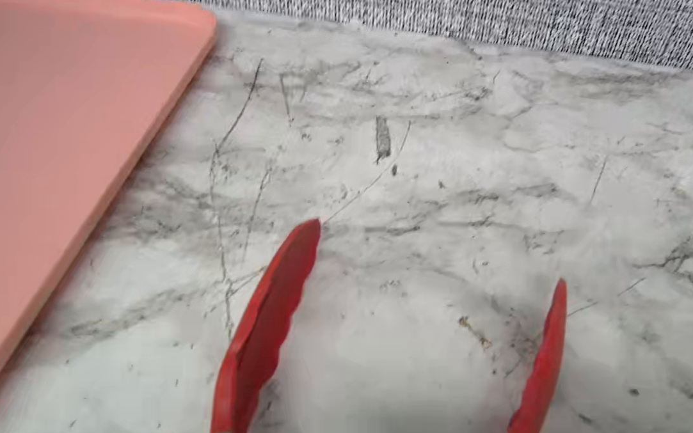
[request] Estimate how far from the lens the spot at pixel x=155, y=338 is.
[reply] about 20.0 cm
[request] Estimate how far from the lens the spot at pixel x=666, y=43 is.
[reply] about 36.9 cm
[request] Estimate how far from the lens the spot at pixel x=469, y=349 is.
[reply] about 18.6 cm
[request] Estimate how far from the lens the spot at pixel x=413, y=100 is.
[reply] about 31.4 cm
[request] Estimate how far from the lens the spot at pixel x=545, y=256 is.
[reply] about 21.8 cm
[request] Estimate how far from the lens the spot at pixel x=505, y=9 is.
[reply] about 39.1 cm
